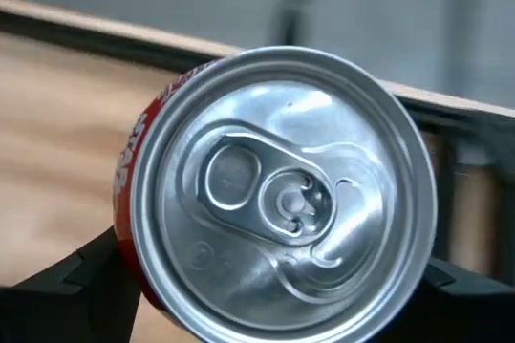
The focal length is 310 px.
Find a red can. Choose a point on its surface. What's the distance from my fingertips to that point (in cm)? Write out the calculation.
Where the fingertips would meet: pixel (245, 224), depth ≈ 10.9 cm
Red can: pixel (276, 194), depth ≈ 6.5 cm
Ahead = object depth - fingertip depth = 6.5 - 10.9 = -4.4 cm
Right of the fingertips ≈ 0.2 cm
Down from the fingertips ≈ -1.4 cm
Total distance = √(ahead² + right² + down²) = √((-4.4)² + 0.2² + (-1.4)²) = 4.6 cm
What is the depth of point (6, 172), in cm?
28.6
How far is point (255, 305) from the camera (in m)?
0.061
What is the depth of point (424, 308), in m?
0.061
